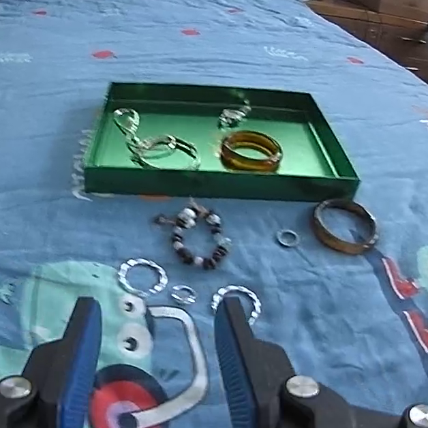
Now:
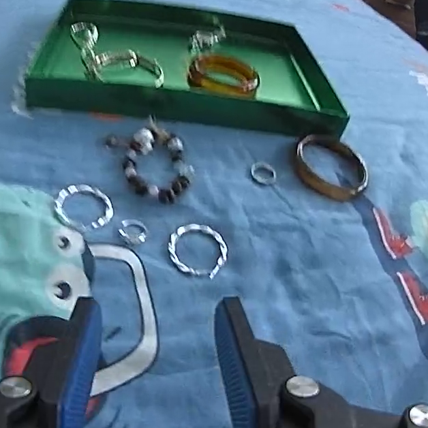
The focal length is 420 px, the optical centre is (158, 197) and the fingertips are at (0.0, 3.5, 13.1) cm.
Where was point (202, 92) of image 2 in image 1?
[234, 170]
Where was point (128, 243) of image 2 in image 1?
[180, 304]
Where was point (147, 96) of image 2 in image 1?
[187, 177]
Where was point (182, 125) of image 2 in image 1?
[219, 201]
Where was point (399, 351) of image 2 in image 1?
[406, 376]
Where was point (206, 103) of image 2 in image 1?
[238, 181]
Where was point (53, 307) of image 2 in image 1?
[125, 357]
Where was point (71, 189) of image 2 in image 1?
[130, 262]
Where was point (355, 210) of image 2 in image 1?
[367, 262]
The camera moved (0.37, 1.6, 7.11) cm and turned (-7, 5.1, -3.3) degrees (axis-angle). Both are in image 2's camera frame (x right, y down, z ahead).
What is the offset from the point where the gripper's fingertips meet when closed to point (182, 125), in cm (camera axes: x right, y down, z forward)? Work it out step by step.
In image 1: (219, 201)
Lens distortion: small
Corrected for the turn = (219, 201) rotated by (7, -5.1, 3.3) degrees = (183, 152)
Shift in y = 152 - 125 = 27 px
Pixels from centre = 152 - 197 = -45 px
Depth = (focal length * move down - pixels from centre * move ahead) / shift = (420 * 1.6 - (-45) * 7.11) / 27 = (672 - (-319.95)) / 27 = 991.95 / 27 = 36.7 cm
Right of the camera = (x - centre x) * depth / focal length = (182 - 158) * 36.7 / 420 = 2.1 cm
Down from the camera = (y - centre y) * depth / focal length = (125 - 197) * 36.7 / 420 = -6.3 cm
From the fingertips = (right, down, depth) - fingertips = (2.1, -6.3, 36.7) - (0.0, 3.5, 13.1) = (2.1, -9.8, 23.6) cm
If I closed now, would that point be between the fingertips? no
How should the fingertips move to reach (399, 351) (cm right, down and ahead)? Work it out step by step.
In image 1: (406, 376)
Lens distortion: too large to triangulate
Estimated depth ~ 24.0 cm
Right of the camera ~ 16.6 cm
Down from the camera ~ 10.6 cm
From the fingertips = (right, down, depth) - fingertips = (16.6, 10.6, 24.0) - (0.0, 3.5, 13.1) = (16.6, 7.1, 10.9) cm
If I closed now, would that point be between the fingertips? no
